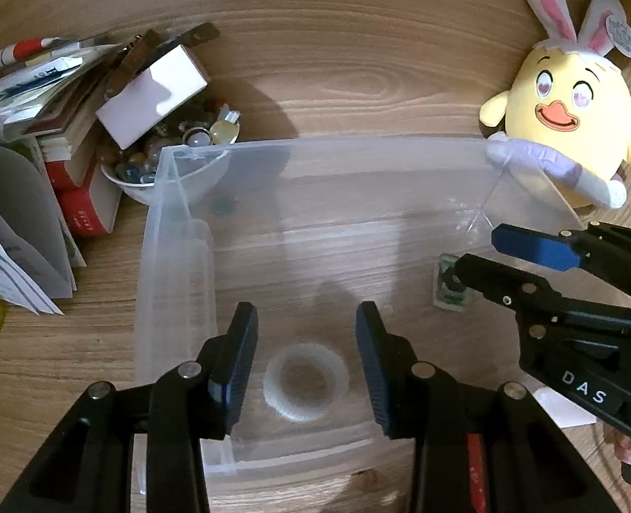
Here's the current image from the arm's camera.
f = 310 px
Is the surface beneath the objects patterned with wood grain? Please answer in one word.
Yes
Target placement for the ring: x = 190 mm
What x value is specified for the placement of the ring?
The specified x value for the ring is 190 mm.
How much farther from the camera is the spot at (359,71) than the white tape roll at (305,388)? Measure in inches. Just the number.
3.5
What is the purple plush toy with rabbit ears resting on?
The plush toy with rabbit ears has a yellow body rather than a purple one, and it is resting on a wooden surface.
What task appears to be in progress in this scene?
Grippers appear to be handling small items in or around a clear plastic container.
